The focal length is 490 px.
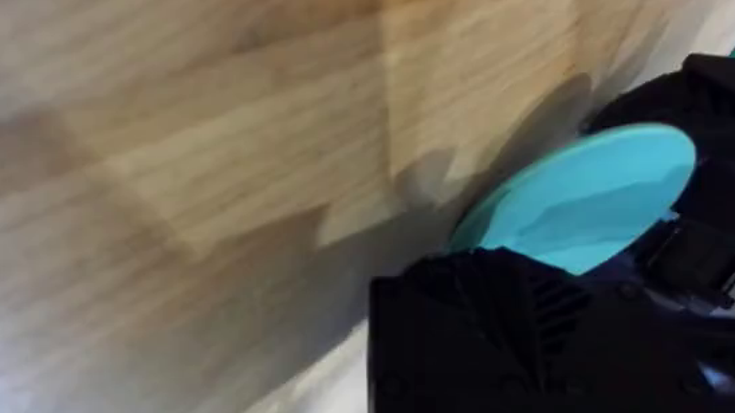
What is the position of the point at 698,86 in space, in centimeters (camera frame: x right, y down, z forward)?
(16.7, -6.0, 25.2)

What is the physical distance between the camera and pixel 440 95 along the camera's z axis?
0.118 meters

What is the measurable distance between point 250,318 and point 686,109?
0.800 feet

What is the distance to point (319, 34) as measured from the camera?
2.97 inches

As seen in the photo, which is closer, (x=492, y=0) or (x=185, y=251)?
(x=185, y=251)

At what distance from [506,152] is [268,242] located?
0.094 meters

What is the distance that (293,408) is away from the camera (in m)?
0.176

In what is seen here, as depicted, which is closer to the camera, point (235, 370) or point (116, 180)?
point (116, 180)

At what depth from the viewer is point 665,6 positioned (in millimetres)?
237

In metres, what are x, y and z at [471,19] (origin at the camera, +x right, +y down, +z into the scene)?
(0.022, -0.040, 0.107)

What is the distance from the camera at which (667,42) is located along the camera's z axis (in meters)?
0.294

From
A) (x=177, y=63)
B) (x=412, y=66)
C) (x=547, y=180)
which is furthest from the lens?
(x=547, y=180)

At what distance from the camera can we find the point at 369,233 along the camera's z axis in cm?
13.5

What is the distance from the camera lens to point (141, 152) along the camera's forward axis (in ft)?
0.208

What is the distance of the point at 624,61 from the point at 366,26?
203 mm

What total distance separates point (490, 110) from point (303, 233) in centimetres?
7.3

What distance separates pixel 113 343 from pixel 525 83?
5.28 inches

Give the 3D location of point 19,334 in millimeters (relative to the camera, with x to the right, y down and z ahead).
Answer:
(-48, 18, 65)

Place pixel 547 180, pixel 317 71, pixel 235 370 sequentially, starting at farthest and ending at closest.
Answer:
pixel 547 180
pixel 235 370
pixel 317 71

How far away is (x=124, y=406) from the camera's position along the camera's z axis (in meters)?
0.095

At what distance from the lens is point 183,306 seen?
0.295 ft

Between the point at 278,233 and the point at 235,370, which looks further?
the point at 235,370

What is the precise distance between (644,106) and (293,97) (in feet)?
0.767
